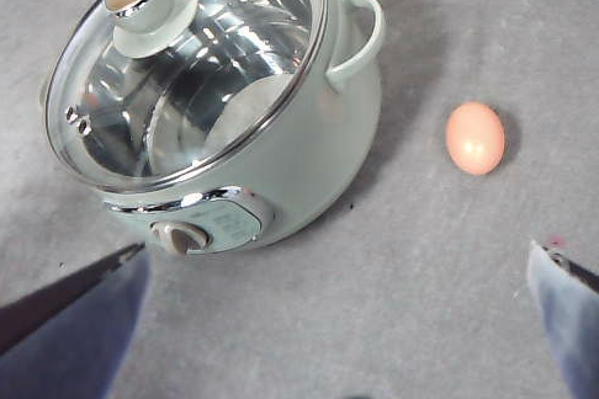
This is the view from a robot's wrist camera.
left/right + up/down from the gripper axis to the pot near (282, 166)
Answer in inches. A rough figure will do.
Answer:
Left by 2 inches, then down by 3 inches.
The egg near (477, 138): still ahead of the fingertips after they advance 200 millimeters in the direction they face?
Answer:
Yes.
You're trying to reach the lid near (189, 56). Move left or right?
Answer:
Left.
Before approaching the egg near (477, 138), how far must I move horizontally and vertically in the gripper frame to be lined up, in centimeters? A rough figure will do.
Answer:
Right by 9 centimeters, then down by 6 centimeters.
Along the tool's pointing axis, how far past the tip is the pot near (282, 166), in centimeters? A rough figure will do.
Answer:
23 centimeters.
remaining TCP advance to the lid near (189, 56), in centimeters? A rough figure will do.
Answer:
38 centimeters.
